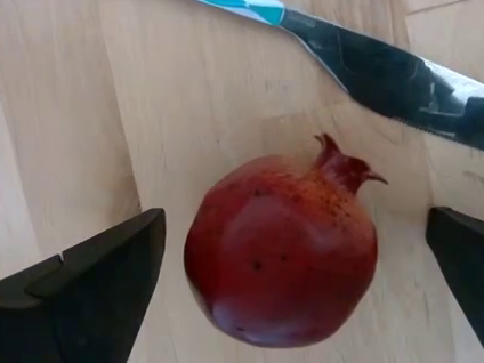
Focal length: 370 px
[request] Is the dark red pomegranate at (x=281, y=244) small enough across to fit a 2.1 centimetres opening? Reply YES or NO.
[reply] NO.
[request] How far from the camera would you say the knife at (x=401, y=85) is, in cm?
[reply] 9.7 centimetres from the camera.
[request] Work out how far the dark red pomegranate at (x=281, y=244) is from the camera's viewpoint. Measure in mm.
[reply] About 78 millimetres from the camera.
